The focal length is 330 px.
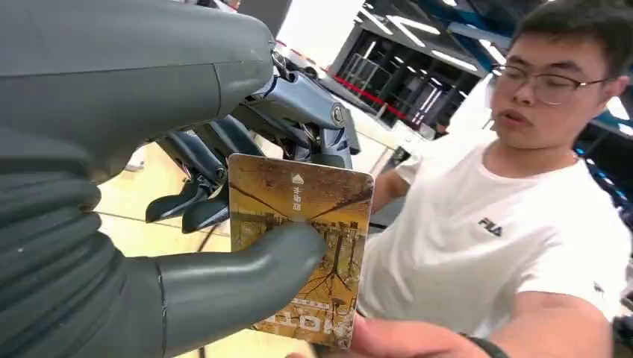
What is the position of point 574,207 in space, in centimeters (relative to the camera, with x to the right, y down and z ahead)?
(39.6, 4.1, 49.1)

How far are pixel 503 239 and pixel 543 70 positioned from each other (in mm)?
260

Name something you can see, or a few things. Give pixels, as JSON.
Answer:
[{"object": "card", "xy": [342, 257]}]

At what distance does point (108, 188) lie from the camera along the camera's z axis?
1.421ft

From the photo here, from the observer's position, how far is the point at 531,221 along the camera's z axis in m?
0.505

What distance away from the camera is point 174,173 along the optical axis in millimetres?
553

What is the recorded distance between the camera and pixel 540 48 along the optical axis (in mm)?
423

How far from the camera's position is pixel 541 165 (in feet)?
1.746

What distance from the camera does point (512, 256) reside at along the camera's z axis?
0.507 m

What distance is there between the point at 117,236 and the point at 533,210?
59.4cm

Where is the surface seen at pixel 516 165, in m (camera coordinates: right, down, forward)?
(0.345, -0.028, 0.555)

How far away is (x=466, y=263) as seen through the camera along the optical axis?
1.805 feet

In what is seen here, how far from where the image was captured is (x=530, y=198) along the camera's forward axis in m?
0.523
